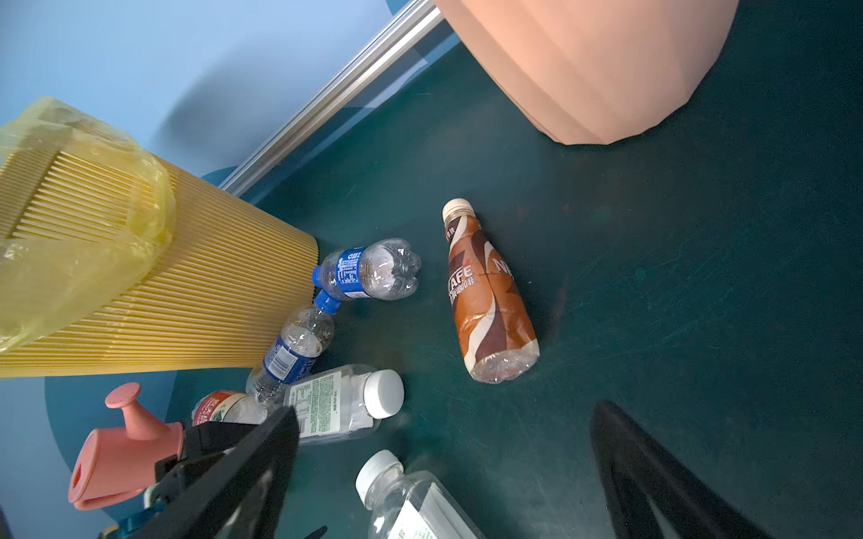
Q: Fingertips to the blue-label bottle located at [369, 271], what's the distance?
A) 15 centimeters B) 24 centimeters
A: B
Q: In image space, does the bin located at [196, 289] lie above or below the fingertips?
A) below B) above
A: B
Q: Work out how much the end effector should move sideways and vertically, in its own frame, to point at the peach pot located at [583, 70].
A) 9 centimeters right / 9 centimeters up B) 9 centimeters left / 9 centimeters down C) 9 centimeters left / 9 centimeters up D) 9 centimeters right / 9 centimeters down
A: A
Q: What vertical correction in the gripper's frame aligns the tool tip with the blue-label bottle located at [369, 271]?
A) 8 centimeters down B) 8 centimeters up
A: A
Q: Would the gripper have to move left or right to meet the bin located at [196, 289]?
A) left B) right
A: A
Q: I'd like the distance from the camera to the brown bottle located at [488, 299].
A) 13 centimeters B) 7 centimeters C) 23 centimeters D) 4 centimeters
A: C
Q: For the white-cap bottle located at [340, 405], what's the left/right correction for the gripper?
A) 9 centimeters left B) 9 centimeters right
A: A
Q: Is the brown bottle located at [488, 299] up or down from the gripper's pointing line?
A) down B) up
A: A
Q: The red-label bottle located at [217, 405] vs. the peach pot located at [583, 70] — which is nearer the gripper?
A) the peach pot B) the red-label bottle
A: A
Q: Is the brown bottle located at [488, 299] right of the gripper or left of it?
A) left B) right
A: B
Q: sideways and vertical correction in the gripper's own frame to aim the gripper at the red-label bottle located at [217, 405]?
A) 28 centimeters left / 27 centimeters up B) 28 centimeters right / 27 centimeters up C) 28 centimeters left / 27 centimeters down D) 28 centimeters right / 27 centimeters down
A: C
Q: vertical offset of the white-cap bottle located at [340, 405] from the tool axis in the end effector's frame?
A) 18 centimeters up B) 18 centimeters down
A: B
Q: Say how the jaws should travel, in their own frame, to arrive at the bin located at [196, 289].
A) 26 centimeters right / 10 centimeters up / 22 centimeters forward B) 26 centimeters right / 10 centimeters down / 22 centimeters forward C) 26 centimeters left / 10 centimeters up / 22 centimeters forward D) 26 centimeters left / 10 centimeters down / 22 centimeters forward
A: D
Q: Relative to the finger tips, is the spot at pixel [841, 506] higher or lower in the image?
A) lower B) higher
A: A
